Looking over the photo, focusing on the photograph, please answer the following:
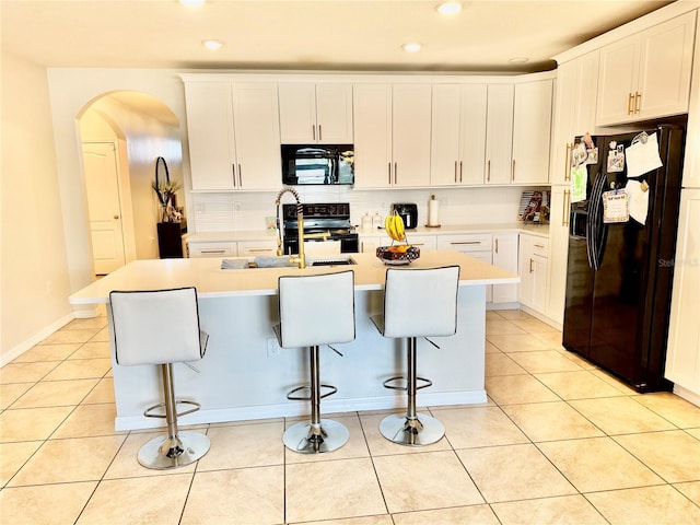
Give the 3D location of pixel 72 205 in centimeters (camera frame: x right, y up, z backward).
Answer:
(-285, 59, -481)

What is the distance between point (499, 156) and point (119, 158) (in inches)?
208

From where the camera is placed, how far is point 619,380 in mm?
3256

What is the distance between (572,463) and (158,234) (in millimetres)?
7251

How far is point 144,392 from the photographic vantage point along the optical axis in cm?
271

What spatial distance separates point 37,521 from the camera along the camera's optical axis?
1981mm

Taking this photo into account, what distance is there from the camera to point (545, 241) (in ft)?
14.4

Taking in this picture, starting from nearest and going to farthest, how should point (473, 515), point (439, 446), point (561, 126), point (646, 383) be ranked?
point (473, 515) < point (439, 446) < point (646, 383) < point (561, 126)

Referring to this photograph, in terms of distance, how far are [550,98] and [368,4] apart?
8.12 ft

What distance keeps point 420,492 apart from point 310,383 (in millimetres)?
954

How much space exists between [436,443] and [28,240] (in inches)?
153

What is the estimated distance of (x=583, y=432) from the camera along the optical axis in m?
2.61

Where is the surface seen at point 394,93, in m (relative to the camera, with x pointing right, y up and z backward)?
(0.45, 1.70, -4.70)

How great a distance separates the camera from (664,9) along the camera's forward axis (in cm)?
287

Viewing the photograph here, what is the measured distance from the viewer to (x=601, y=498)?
2061 millimetres

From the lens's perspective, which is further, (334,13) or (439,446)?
(334,13)

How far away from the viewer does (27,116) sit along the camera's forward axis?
4211 millimetres

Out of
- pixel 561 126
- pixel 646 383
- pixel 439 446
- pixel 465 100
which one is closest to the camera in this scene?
pixel 439 446

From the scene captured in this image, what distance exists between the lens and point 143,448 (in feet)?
8.21

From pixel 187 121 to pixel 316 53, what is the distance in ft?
4.65

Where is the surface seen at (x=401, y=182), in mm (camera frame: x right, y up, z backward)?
(540, 836, -4859)

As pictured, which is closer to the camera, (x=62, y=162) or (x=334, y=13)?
(x=334, y=13)
